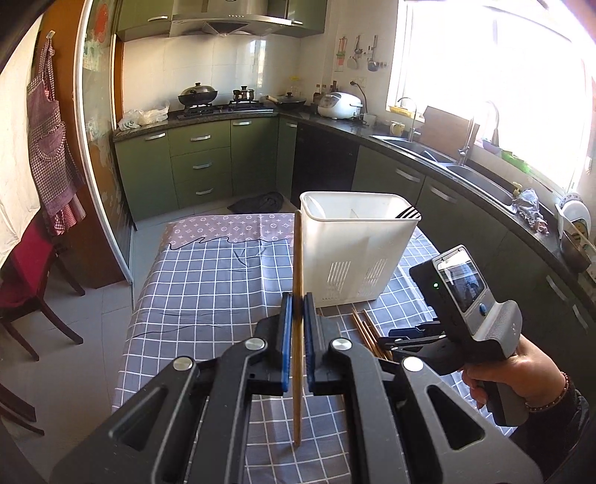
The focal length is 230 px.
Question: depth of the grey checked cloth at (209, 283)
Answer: about 34.7 cm

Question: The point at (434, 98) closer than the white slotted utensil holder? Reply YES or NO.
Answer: NO

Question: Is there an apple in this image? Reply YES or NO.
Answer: NO

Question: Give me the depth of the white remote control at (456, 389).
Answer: I can't see the white remote control here.

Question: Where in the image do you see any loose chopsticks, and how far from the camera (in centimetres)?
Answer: (367, 331), 29.8 cm

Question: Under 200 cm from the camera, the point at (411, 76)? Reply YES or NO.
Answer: YES

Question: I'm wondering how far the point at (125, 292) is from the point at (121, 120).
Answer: about 126.4 cm

